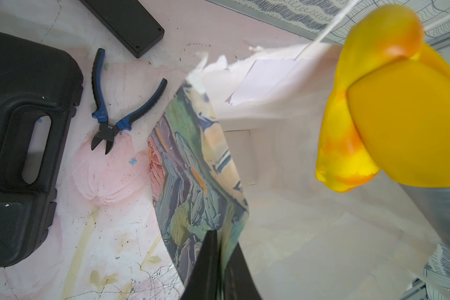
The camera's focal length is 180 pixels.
the black case near (x=25, y=78) forward distance from tips along the gripper's axis (mm)	146
the black case near (x=25, y=78) lateral side vs the fingertips	left
